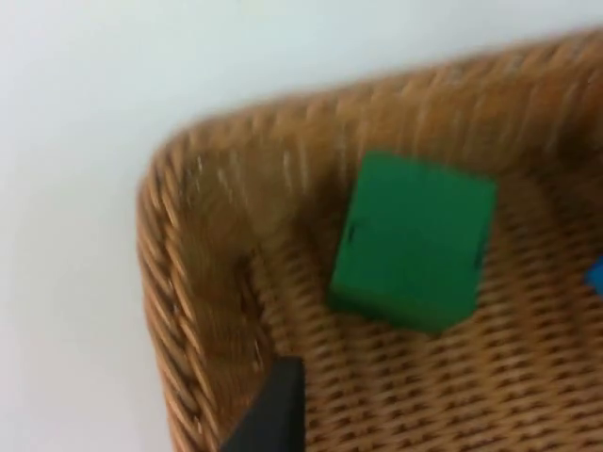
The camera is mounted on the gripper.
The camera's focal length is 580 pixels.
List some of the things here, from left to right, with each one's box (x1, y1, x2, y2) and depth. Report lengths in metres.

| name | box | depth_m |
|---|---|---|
| brown wicker basket | [138, 30, 603, 452] | 0.236 |
| green cube | [328, 153, 497, 333] | 0.200 |

